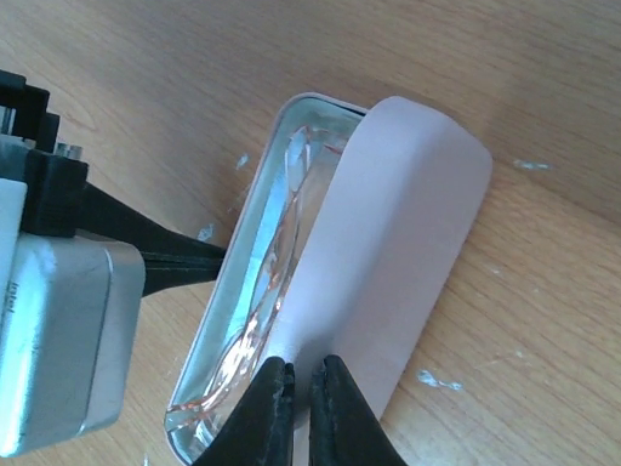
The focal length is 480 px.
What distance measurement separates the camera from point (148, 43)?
0.784ft

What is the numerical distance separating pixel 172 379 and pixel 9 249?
0.528ft

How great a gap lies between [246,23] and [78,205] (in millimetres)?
147

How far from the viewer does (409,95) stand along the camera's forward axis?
17.2 cm

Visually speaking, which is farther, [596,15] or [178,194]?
[178,194]

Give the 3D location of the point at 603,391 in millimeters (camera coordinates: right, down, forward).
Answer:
(87, 47, 144)

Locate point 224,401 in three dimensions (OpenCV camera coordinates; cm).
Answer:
(-3.5, 6.9, 19.7)

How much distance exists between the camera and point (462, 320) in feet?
0.54

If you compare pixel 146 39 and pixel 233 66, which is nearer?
pixel 233 66

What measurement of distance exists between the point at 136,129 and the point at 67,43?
0.09 metres

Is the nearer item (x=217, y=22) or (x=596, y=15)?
(x=596, y=15)

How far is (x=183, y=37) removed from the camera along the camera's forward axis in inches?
8.92

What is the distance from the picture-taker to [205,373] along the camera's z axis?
8.12 inches

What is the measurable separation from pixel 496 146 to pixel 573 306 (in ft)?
0.18

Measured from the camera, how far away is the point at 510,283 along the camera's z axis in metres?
0.16

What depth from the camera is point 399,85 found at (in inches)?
6.84

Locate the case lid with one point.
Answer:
(396, 239)

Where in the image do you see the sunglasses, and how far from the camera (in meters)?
(274, 276), 0.190 meters

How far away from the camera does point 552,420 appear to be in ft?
0.49
